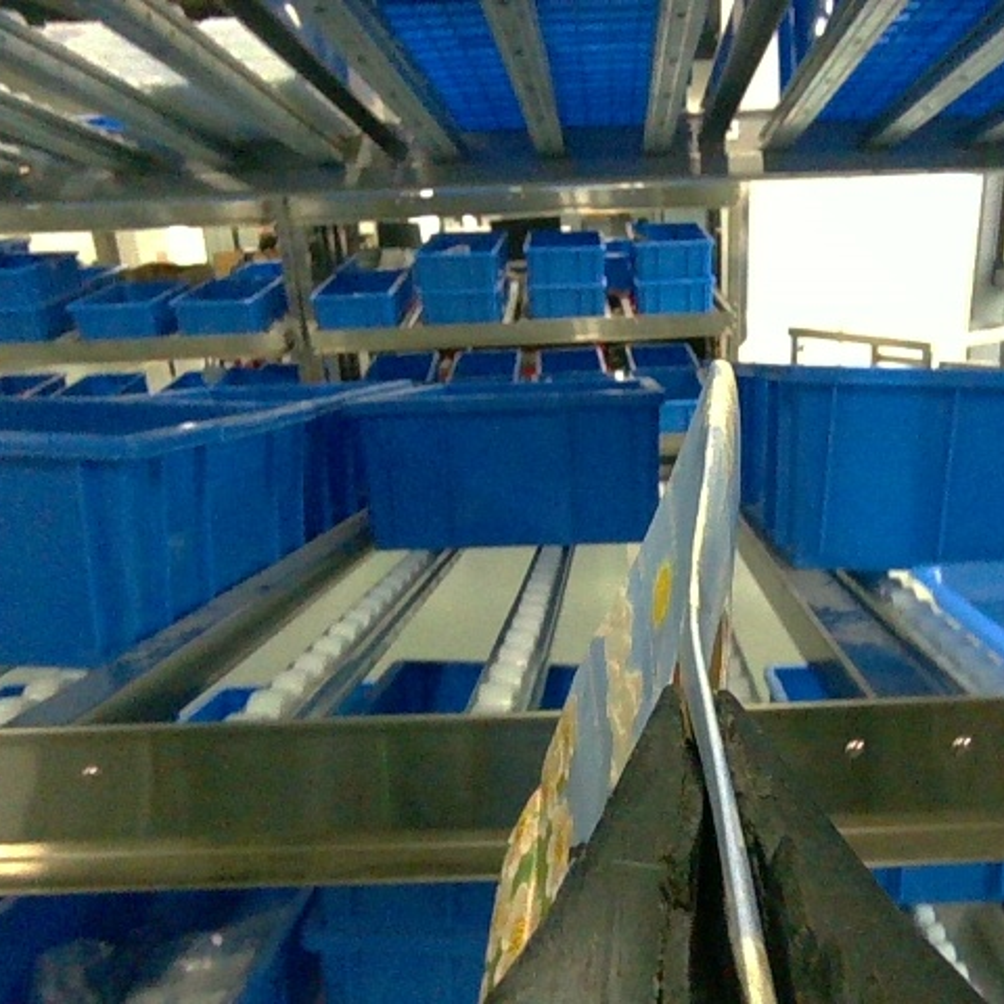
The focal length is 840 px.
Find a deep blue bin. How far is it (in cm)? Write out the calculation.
Position in the image: (475, 465)
Edge pixels: (366, 468), (657, 460)
Size in the image = √((657 − 366)² + (468 − 460)²) = 291 px
Actual size ≈ 30.1 cm
Distance from the camera = focal length × actual size / size in the image = 840 × 30.1 / 291 = 86.9 cm
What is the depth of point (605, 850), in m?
0.071
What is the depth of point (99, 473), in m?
0.568
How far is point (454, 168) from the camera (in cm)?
113.9
